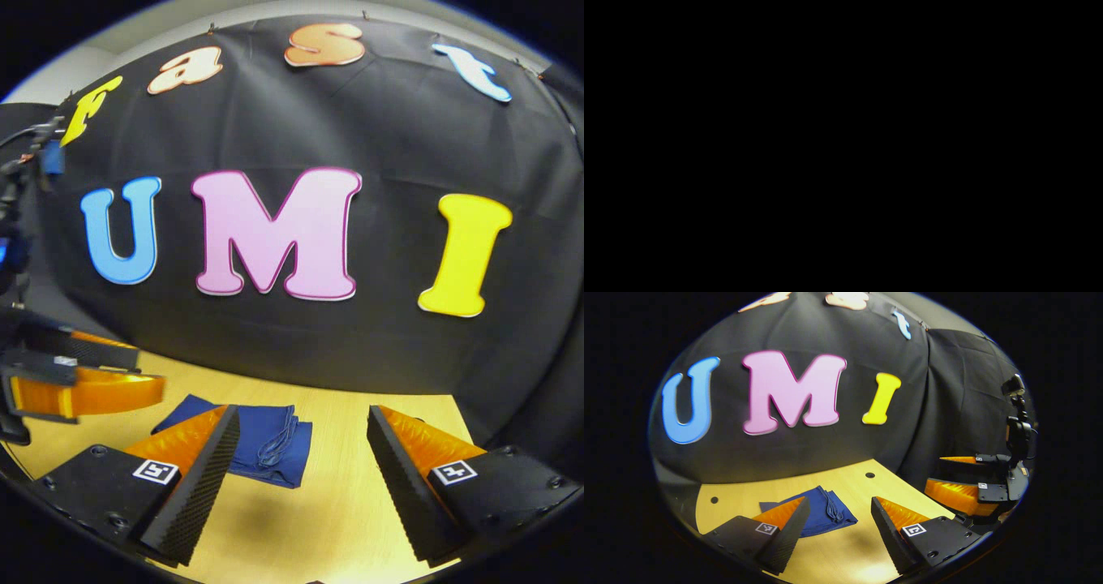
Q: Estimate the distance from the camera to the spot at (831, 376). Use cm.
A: around 36.4 cm
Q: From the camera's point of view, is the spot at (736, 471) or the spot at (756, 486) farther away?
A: the spot at (756, 486)
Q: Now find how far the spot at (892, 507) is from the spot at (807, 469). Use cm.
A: around 48.9 cm
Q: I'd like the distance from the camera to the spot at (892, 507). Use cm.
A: around 10.2 cm
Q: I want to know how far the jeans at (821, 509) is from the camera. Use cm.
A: around 41.4 cm
